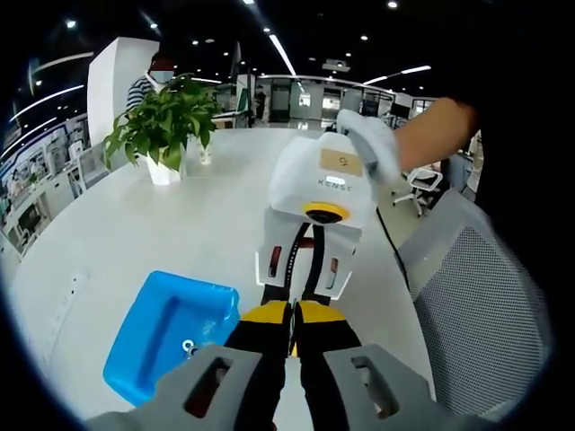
measured depth of point (412, 342) (cm)	16.6
point (393, 351) depth (from camera) (cm)	16.2
farther from lens, point (239, 145) or point (408, 110)	point (408, 110)
depth to point (303, 103) (cm)	519.0
nearer item, point (154, 241) vs point (319, 145)	point (319, 145)
